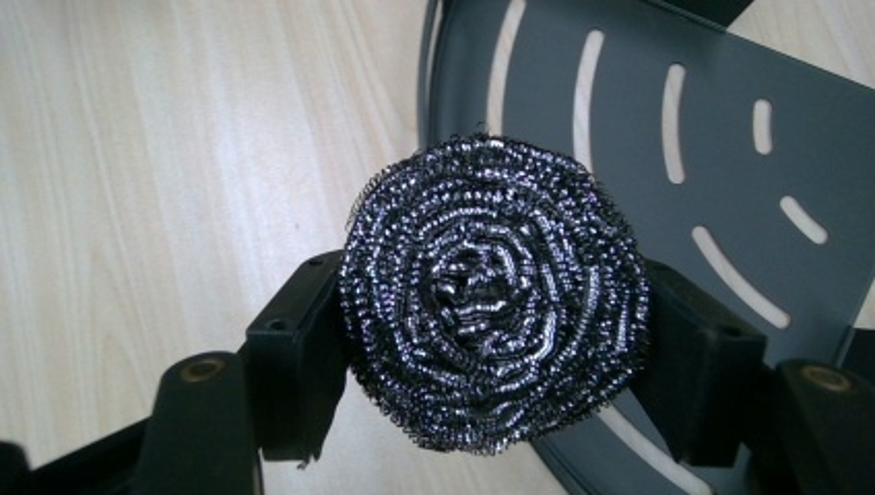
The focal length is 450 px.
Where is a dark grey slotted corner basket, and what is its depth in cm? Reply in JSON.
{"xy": [812, 277], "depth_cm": 19.6}
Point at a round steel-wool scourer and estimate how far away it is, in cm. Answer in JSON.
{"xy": [494, 281], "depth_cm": 6.4}
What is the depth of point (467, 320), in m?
0.064
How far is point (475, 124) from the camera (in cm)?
21.0
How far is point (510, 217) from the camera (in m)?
0.065
